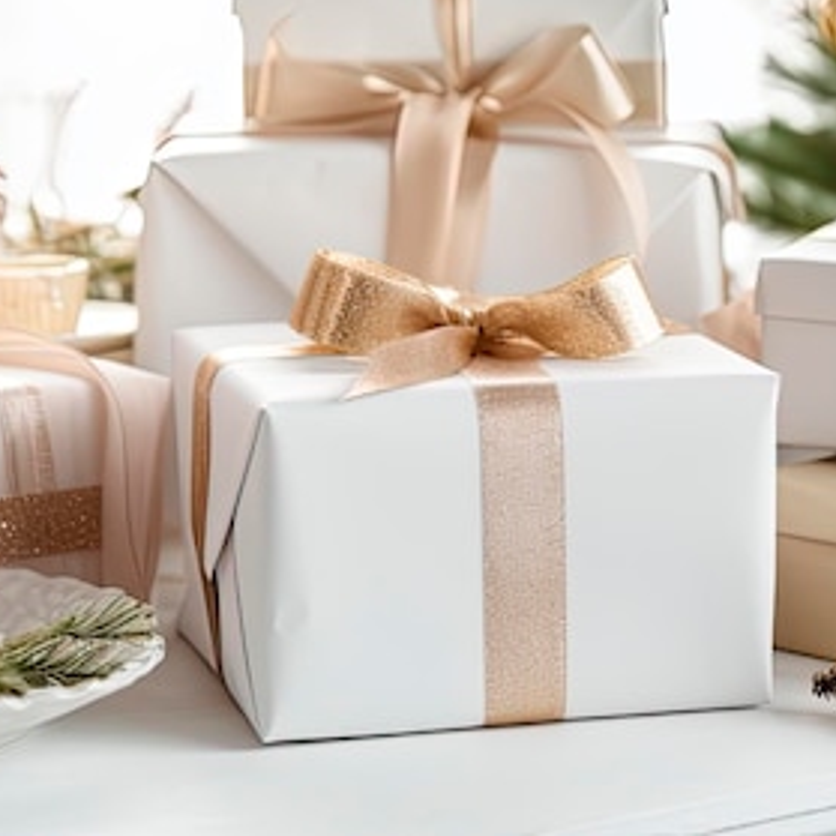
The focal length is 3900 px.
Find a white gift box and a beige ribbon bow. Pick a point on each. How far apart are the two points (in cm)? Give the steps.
White gift box: pixel (340, 205), depth ≈ 182.9 cm
Beige ribbon bow: pixel (453, 109), depth ≈ 183.9 cm
Difference in the image plane ≈ 7.0 cm
Depth difference = 183.9 − 182.9 = 1.0 cm
Total distance = √(difference in the image plane² + depth difference²) = √(7.0² + 1.0²) = 7.1 cm
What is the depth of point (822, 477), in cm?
171.2
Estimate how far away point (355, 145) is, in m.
1.841
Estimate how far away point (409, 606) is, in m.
1.570
